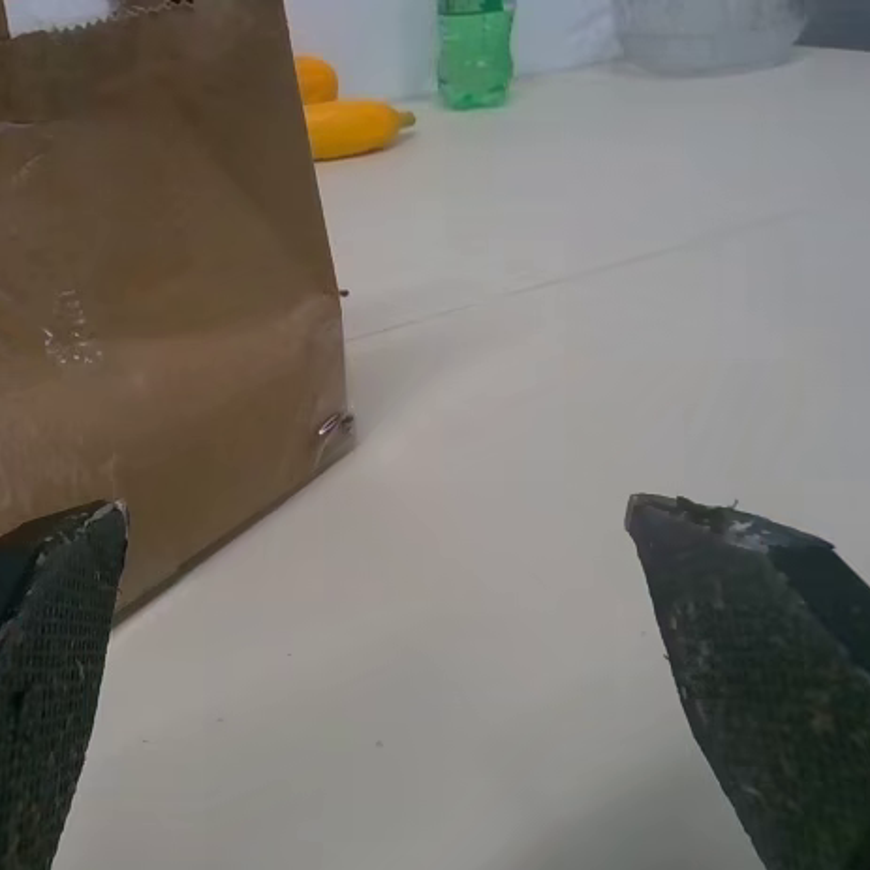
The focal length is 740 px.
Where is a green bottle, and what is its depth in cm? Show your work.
Position in the image: (476, 66)
Edges: (440, 54), (510, 54)
Apparent span = 510 − 440 = 70 px
Actual span ≈ 5.6 cm
Distance = focal length × actual span ÷ apparent span = 740 × 5.6 ÷ 70 = 59.2 cm
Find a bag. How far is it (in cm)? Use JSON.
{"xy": [29, 277], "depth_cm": 16.5}
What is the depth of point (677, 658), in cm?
8.8
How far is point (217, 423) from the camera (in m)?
0.194
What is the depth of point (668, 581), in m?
0.090
